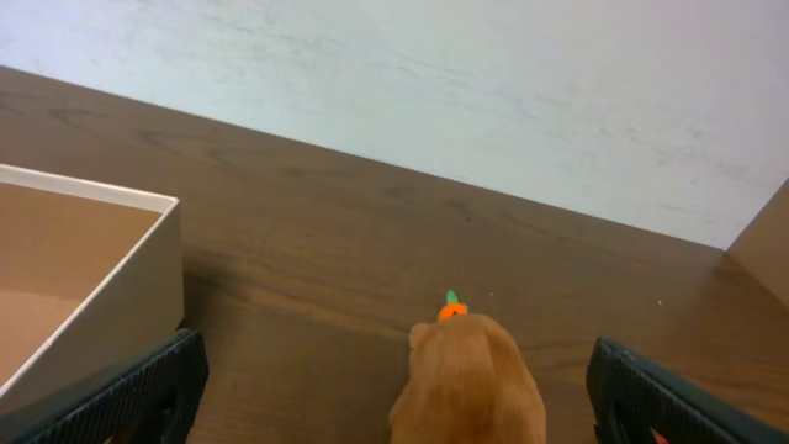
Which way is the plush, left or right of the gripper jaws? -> From what I can see, right.
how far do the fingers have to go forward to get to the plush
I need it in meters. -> That'd be 0.063 m.
